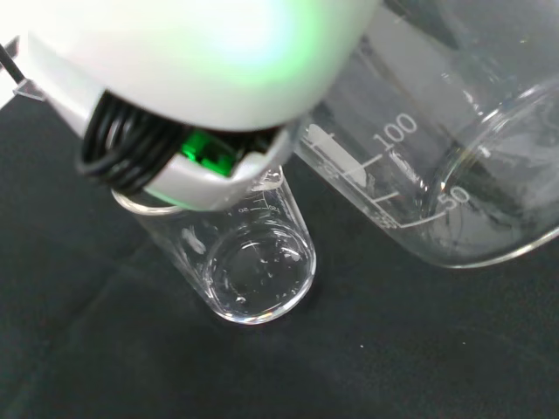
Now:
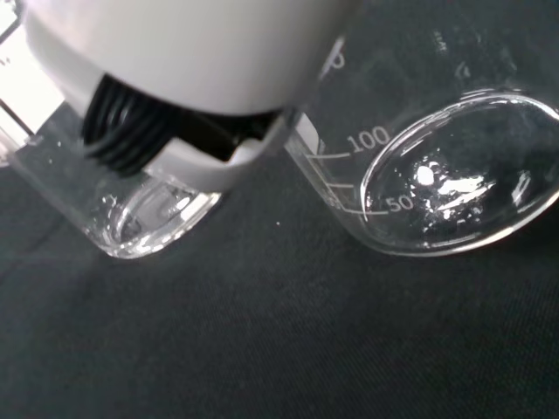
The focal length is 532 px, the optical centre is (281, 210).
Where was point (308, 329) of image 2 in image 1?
out of view
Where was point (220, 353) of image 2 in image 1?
out of view
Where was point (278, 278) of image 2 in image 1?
[367, 401]
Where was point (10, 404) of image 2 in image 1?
out of view
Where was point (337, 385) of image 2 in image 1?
out of view
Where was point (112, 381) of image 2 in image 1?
out of view
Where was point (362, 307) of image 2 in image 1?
out of view
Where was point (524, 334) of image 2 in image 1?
out of view
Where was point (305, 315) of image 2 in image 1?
out of view
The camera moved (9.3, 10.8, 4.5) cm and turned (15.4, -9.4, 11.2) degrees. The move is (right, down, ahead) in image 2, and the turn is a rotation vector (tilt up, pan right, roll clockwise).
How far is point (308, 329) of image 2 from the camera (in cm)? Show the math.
In image 1: out of view, so can't triangulate
Depth by eye ≈ 12.6 cm
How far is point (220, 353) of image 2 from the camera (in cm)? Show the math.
In image 1: out of view, so can't triangulate
Depth by eye ≈ 13.6 cm
